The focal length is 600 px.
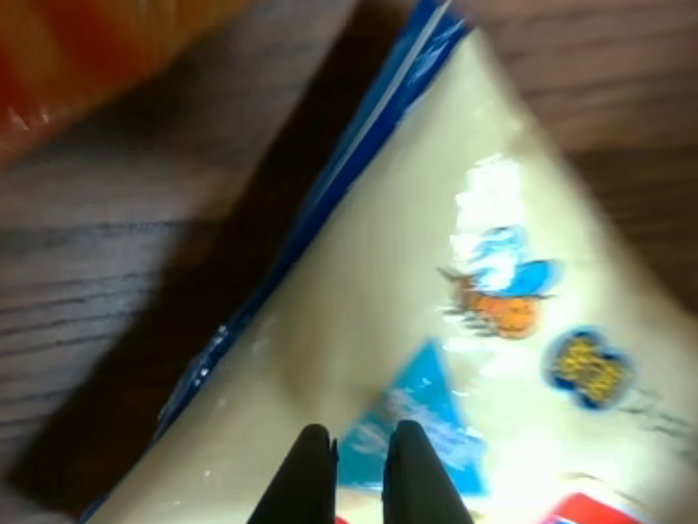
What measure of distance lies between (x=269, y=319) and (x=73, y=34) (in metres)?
0.061

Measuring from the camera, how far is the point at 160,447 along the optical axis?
0.415ft

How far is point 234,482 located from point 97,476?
33 millimetres

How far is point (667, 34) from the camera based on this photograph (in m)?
0.112

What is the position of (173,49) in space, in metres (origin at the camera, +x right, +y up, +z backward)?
(-0.027, 0.032, -0.089)

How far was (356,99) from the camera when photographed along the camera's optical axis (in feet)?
0.336

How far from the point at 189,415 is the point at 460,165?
2.91 inches

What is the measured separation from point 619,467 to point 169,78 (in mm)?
142

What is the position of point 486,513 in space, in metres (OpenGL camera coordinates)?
(0.033, -0.061, -0.146)

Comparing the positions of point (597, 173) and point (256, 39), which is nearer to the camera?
point (256, 39)

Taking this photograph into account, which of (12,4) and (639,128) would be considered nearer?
(12,4)

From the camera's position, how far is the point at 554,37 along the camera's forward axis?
10.6 centimetres

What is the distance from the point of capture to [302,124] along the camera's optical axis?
10.2 centimetres

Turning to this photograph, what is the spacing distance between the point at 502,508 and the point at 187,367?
8.4cm

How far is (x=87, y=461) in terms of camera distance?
0.129 m

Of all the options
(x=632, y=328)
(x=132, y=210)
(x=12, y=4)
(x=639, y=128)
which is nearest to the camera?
(x=12, y=4)

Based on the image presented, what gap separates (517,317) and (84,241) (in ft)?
0.288

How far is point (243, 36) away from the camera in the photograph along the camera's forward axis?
9.2 centimetres

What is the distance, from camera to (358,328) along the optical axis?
12.1 cm

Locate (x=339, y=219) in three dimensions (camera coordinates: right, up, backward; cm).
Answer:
(-0.2, 0.8, -11.3)

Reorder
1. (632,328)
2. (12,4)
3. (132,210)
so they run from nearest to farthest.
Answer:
(12,4) < (132,210) < (632,328)

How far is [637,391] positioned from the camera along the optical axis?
15.0cm

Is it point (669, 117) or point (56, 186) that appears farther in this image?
point (669, 117)
